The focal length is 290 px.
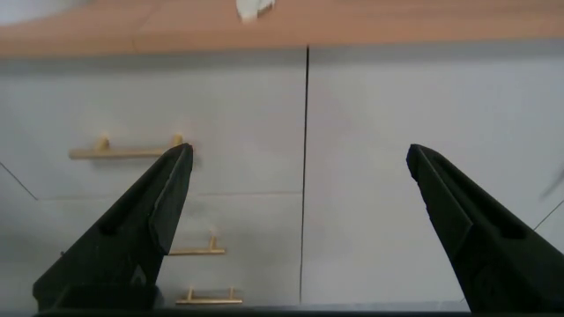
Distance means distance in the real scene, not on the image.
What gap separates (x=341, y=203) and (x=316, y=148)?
0.14m

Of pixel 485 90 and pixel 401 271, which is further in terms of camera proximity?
pixel 401 271

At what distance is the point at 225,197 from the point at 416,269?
1.674ft

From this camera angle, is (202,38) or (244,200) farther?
(244,200)

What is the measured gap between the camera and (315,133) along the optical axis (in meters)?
0.35

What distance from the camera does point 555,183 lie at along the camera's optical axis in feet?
1.45

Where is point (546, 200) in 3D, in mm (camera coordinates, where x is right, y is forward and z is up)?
(448, 475, -70)

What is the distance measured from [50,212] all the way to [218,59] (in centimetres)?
39.1

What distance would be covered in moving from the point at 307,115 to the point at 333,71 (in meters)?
0.06

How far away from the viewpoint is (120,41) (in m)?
0.25

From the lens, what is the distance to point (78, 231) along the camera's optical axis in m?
0.49

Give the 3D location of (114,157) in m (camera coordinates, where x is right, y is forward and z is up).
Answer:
(-0.190, 0.327, 0.001)

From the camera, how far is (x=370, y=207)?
0.47 meters

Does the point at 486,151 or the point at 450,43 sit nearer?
the point at 450,43

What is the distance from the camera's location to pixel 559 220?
0.53 meters

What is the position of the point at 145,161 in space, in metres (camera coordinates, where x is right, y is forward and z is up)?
(-0.177, 0.376, -0.004)

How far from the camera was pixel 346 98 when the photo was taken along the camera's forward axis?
0.31 metres

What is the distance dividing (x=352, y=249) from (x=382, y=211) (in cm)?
13.9

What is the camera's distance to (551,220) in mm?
525

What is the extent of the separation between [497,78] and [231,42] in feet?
0.90

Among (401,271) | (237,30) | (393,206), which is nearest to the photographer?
(237,30)

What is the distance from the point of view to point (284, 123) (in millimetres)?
339

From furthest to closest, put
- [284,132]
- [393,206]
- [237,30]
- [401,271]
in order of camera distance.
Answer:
1. [401,271]
2. [393,206]
3. [284,132]
4. [237,30]
